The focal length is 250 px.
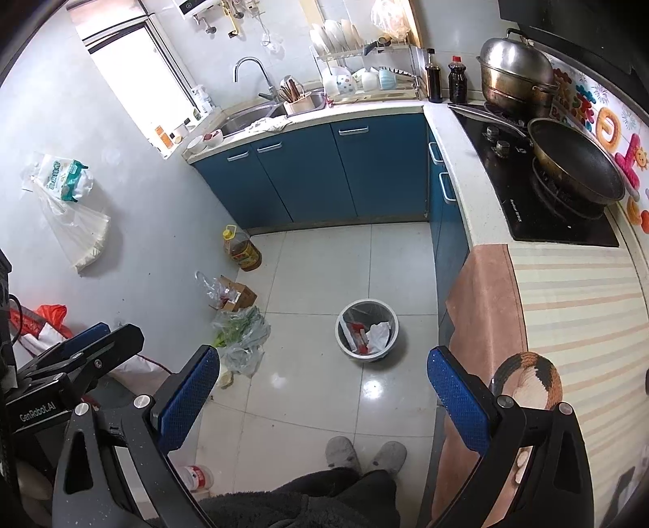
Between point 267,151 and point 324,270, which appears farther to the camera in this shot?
point 324,270

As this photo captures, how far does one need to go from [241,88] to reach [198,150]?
0.558 metres

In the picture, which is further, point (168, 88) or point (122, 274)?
point (168, 88)

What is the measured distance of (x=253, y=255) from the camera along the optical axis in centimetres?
152.2

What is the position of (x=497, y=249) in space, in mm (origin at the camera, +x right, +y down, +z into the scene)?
(351, -53, 415)

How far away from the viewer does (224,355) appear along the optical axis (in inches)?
48.13

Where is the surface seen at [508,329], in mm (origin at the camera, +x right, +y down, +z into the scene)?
(322, 92, 343)

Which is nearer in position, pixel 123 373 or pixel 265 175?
pixel 123 373

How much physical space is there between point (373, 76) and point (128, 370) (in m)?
1.487

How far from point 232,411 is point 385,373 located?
80.6 centimetres

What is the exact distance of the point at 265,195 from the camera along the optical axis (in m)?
1.381

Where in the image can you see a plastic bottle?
(197, 477)

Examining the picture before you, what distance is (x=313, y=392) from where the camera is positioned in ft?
3.555

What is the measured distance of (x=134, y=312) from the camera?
2.804 ft

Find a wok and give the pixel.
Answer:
(576, 167)

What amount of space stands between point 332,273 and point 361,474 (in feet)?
3.392

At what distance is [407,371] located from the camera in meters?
1.018

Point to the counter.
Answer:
(576, 309)

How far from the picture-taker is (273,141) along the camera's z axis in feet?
3.439

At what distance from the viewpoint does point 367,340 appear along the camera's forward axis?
3.363 ft
